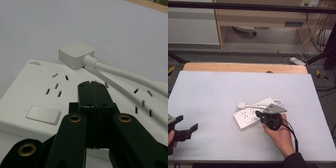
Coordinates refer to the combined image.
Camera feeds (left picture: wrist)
In the real world, how long is the switch at 41,115 in metres?
around 0.029 m
In the real world, how wide is the switch at 41,115 in metres?
around 0.013 m
Range to the switch at 41,115 in metres?
around 0.136 m
